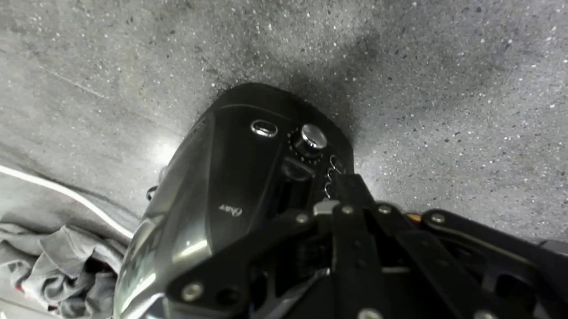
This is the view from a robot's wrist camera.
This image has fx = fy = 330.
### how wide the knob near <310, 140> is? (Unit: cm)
2.5 centimetres wide.

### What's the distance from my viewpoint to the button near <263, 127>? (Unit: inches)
About 10.4 inches from the camera.

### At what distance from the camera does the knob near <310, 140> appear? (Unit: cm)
Maybe 27.0 centimetres.

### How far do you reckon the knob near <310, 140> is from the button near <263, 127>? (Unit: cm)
They're about 4.1 centimetres apart.

